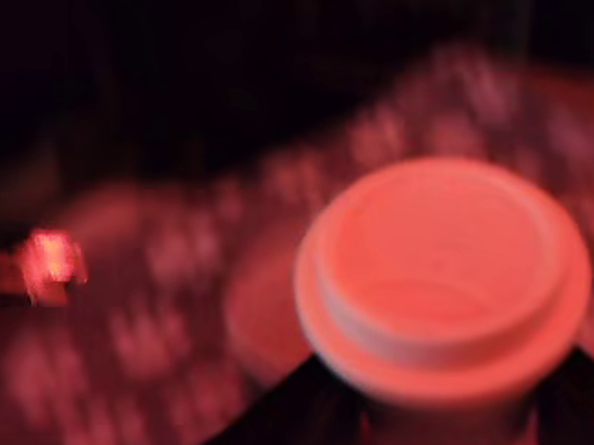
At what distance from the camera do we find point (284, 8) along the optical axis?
500 millimetres

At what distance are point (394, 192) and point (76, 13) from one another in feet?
1.10

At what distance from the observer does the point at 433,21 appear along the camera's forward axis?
1.808 feet

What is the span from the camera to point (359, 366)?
0.312ft

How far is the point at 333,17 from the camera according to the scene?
51.8 cm

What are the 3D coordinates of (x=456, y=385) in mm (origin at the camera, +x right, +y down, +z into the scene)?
(18, 18, 93)

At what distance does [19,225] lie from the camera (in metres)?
0.48

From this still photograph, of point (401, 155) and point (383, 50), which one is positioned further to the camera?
point (383, 50)

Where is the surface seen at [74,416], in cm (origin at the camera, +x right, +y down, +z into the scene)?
(-9.4, 8.2, 38.0)

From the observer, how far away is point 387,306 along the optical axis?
9.5cm

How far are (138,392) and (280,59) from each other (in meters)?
0.23

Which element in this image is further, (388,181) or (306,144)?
(306,144)

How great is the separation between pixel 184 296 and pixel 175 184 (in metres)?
0.13

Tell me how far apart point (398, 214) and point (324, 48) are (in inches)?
17.24

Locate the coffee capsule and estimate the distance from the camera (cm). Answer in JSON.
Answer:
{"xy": [442, 280], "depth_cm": 9.7}

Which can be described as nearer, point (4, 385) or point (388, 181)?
point (388, 181)

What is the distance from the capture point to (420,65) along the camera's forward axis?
53.1 centimetres

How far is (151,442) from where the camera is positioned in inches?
14.39
